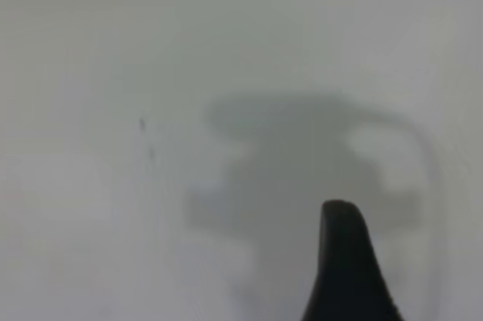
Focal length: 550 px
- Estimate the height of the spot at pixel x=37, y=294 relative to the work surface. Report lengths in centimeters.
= 0.0
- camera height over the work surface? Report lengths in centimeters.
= 41.1
